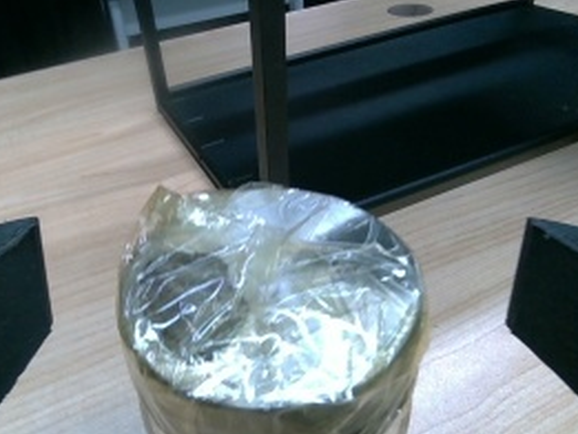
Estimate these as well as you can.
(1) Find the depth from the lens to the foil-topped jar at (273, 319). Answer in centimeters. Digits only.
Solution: 7
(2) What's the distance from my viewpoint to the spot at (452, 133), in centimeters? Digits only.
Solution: 28
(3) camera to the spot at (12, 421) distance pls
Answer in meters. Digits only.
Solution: 0.16
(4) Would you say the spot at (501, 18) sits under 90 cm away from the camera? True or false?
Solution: True.
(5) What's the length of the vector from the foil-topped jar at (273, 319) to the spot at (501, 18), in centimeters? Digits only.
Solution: 44
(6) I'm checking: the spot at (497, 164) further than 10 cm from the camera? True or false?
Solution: True.
